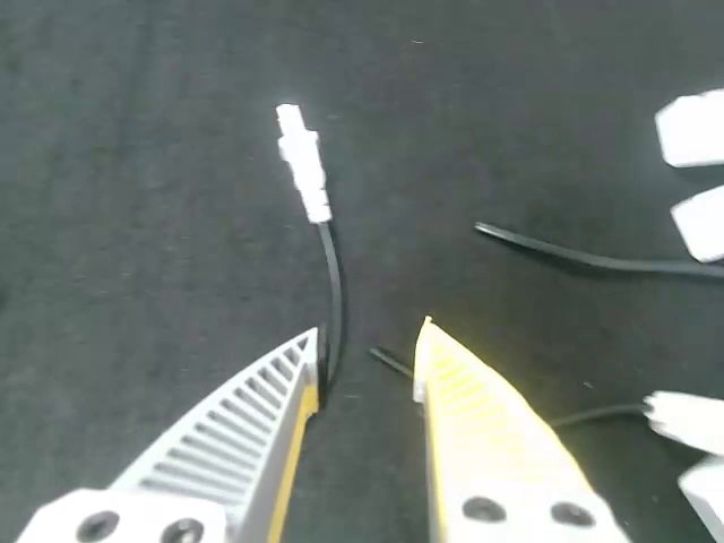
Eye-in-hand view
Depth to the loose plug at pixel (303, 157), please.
0.230 meters, roughly.
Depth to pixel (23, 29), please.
0.233 meters, roughly.
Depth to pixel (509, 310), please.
0.236 meters, roughly.
